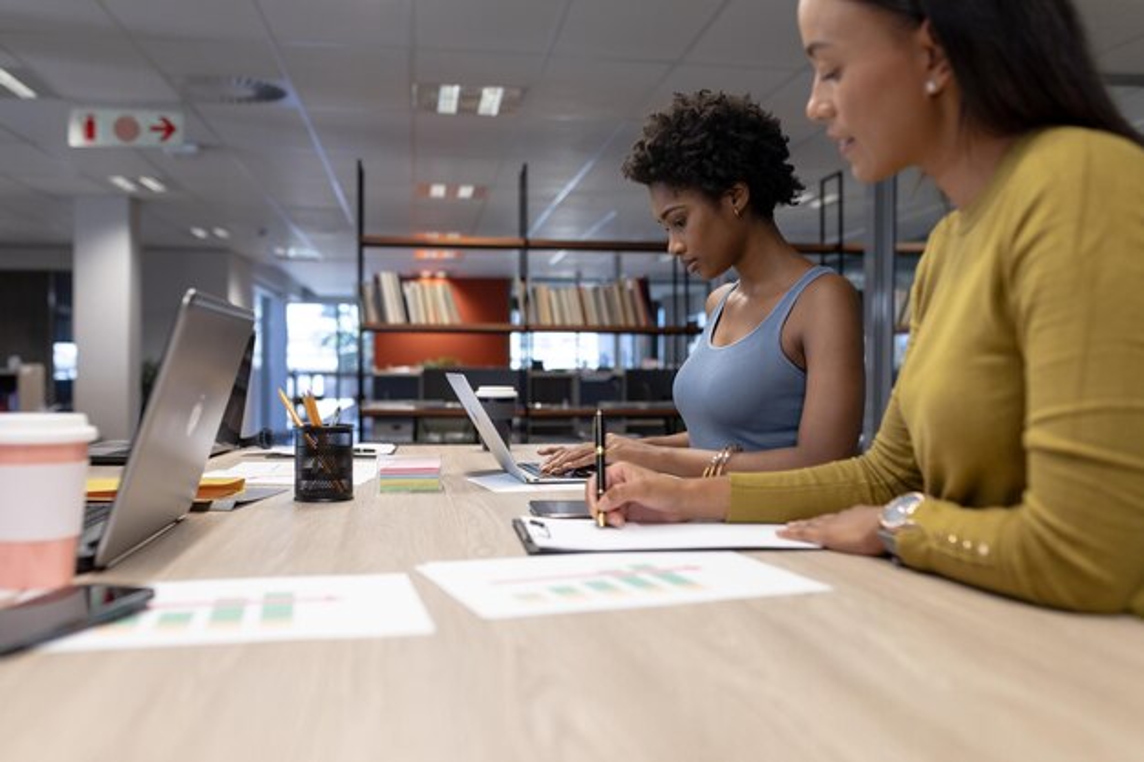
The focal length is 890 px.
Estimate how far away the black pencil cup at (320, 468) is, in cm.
137.7
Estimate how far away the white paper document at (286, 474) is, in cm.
176.4
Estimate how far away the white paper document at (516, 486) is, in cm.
154.7
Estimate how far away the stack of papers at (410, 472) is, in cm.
148.9
